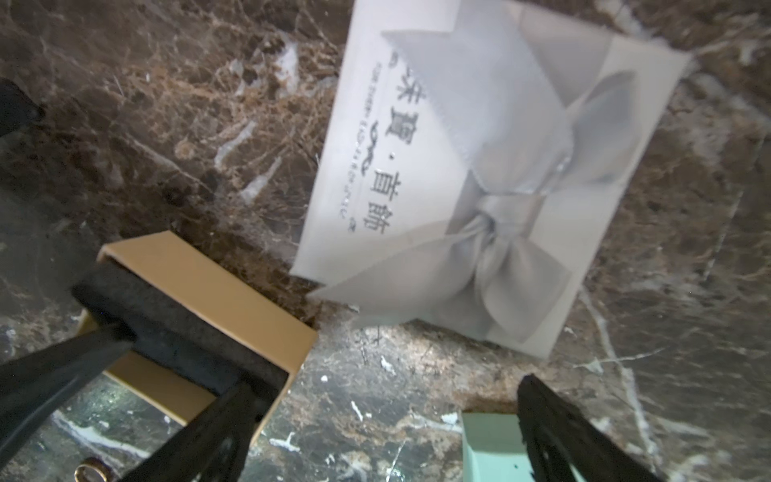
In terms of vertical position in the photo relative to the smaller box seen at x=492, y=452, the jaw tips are further up.
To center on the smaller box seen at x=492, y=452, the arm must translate right.
